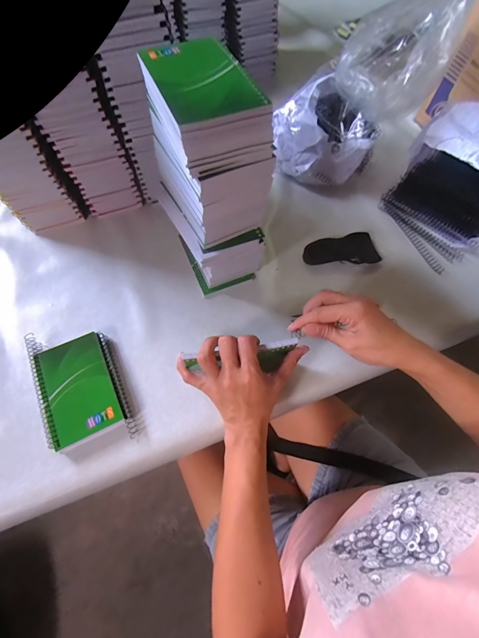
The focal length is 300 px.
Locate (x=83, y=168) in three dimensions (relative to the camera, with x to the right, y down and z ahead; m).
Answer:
(-0.233, -0.225, 0.451)

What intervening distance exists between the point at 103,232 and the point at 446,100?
66.5cm

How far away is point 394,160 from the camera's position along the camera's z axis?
58.5cm

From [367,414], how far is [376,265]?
2.820ft

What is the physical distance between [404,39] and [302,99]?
0.615 feet

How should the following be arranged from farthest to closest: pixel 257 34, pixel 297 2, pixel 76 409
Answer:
pixel 297 2 > pixel 257 34 > pixel 76 409

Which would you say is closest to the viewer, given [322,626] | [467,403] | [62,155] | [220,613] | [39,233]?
[322,626]

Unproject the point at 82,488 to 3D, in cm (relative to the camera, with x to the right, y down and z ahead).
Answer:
(-17.6, 19.0, 33.7)

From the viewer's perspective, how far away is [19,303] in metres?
0.44

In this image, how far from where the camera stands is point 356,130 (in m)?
0.49

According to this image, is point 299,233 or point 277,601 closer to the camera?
point 277,601

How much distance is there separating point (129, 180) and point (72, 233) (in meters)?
0.13

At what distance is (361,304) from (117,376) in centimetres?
30.5

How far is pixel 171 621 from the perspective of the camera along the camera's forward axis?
85.2 centimetres

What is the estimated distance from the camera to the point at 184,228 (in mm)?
369

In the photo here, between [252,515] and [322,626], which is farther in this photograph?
[252,515]

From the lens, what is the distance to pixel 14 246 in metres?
0.49

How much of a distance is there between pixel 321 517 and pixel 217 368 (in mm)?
262

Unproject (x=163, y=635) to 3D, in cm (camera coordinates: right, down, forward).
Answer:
(-21.2, 88.3, 84.2)

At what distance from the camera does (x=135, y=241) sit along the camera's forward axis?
495 millimetres

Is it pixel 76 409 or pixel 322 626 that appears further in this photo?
pixel 76 409

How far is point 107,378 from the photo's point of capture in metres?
0.38

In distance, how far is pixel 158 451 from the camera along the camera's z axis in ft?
1.15
